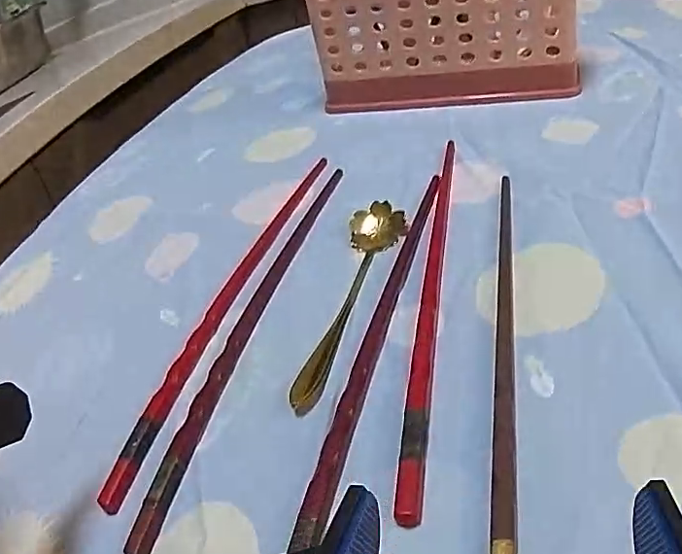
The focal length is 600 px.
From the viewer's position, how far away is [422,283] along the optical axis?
24.9 centimetres

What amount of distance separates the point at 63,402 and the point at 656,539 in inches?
9.96

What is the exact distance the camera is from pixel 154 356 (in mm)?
262

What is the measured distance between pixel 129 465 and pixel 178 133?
0.351 meters

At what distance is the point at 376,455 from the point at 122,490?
0.098m

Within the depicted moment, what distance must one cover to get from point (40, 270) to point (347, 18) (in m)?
0.264

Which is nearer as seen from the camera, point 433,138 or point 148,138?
point 433,138

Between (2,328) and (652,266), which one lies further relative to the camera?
(2,328)

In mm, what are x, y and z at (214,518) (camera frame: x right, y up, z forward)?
(-45, -76, 185)

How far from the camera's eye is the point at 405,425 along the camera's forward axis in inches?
7.49

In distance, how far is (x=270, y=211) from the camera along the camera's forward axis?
33.5 centimetres

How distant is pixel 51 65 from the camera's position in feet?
2.933

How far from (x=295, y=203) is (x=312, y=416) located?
0.510ft

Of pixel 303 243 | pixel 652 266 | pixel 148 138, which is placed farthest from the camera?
pixel 148 138

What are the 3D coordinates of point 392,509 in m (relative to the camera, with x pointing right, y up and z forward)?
(0.013, -0.068, 0.169)

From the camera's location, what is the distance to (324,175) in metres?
0.353

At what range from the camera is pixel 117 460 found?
21.6cm

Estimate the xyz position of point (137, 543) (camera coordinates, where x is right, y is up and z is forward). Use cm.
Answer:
(-7.4, -8.5, 18.3)

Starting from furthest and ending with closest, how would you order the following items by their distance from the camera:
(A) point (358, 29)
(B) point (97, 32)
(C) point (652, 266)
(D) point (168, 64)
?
1. (B) point (97, 32)
2. (D) point (168, 64)
3. (A) point (358, 29)
4. (C) point (652, 266)

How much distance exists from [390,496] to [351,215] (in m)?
0.167

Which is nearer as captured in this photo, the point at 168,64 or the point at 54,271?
the point at 54,271

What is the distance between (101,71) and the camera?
65.7 centimetres

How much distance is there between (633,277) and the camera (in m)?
0.219
